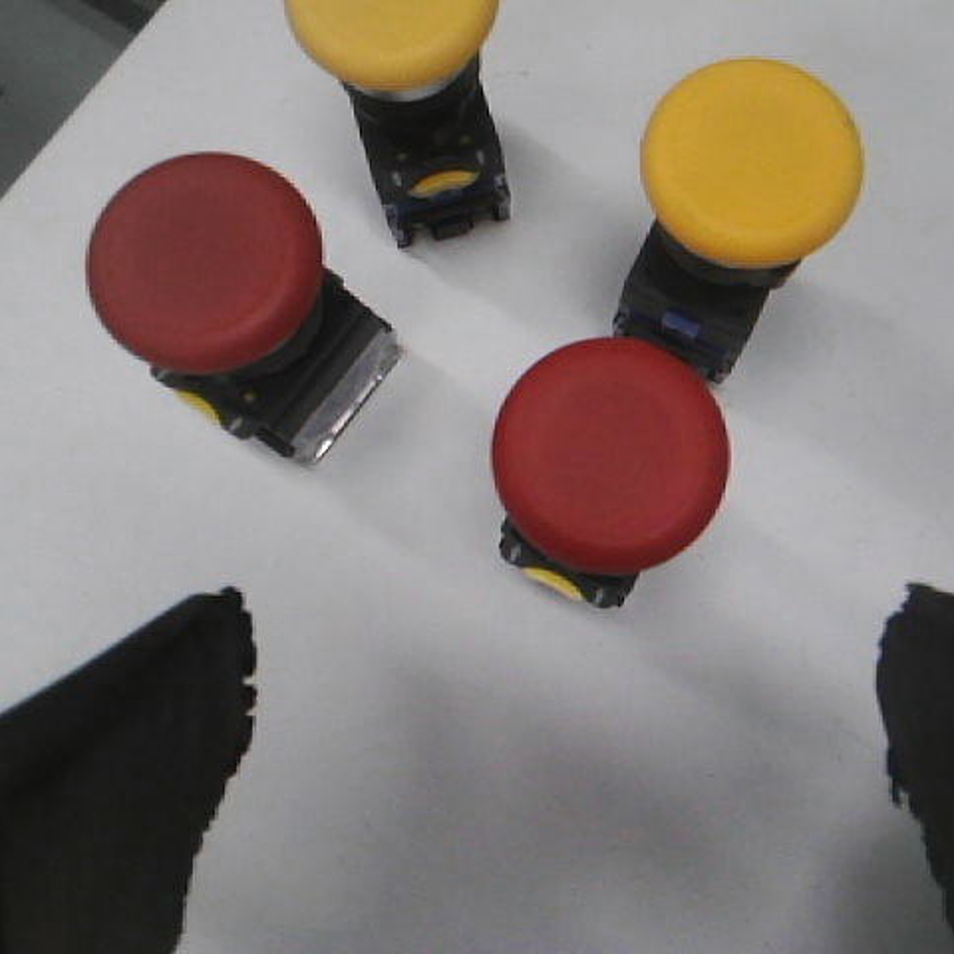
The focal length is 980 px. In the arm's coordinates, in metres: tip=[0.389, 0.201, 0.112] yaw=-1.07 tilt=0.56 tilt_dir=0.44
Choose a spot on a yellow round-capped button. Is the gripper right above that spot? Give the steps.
Yellow round-capped button: pixel (750, 158)
Where the gripper would land: (535, 676)
Gap right in the image ≈ 0.030 m
Gap up in the image ≈ 0.090 m
Image right, in the arm's axes = (cos(yaw), sin(yaw)) = (cos(-1.07), sin(-1.07)) = (0.480, -0.877)
Image up, in the arm's axes = (-sin(yaw), cos(yaw)) = (0.877, 0.480)
Move = gap right · image right + gap up · image up = 0.030 · (0.480, -0.877) + 0.090 · (0.877, 0.480) = (0.093, 0.017) m
Goal = tip + move = (0.389, 0.201) + (0.093, 0.017) = (0.482, 0.218) m
Distance to move = √(0.093² + 0.017²) = 0.095 m
Lined up (within 0.02 m)? 0.095 ≥ 0.02, so no
